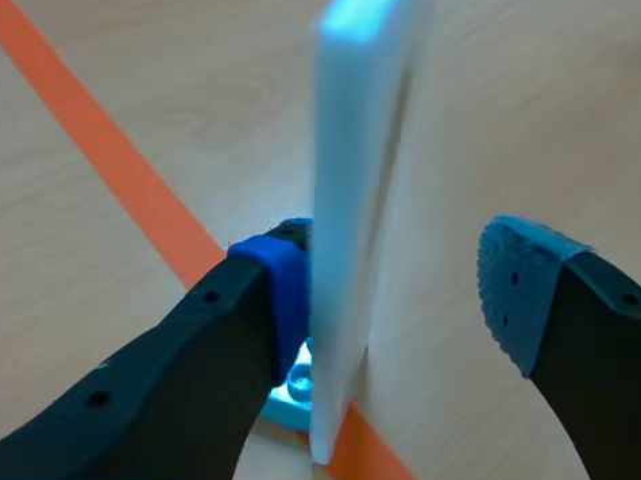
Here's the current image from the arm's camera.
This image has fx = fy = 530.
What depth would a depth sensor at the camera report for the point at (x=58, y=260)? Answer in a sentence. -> From the viewpoint of this photo, the point at (x=58, y=260) is 8.2 inches away.
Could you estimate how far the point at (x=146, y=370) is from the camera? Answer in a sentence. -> The point at (x=146, y=370) is at a depth of 3.3 inches.
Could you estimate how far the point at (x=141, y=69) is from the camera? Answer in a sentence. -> The camera sees the point at (x=141, y=69) at a depth of 10.9 inches.
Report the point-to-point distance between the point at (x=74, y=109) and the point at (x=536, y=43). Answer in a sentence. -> The actual distance between the point at (x=74, y=109) and the point at (x=536, y=43) is close to 10.2 inches.
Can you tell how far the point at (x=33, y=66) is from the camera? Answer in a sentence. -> The point at (x=33, y=66) sits 10.9 inches from the camera.
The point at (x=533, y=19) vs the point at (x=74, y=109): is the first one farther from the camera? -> Yes.
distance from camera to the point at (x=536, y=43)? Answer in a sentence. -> Along the camera's viewing axis, the point at (x=536, y=43) is 12.2 inches out.
